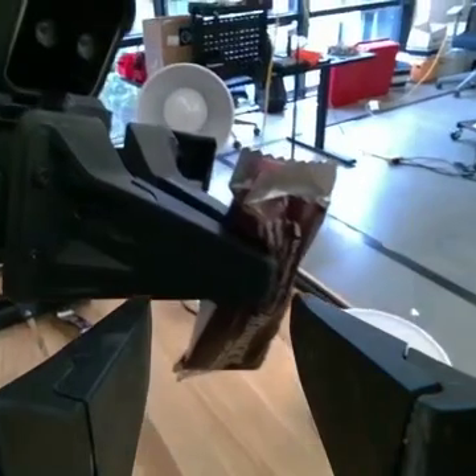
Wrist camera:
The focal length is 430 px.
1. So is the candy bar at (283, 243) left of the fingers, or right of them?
right
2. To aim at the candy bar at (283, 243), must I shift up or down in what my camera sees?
up
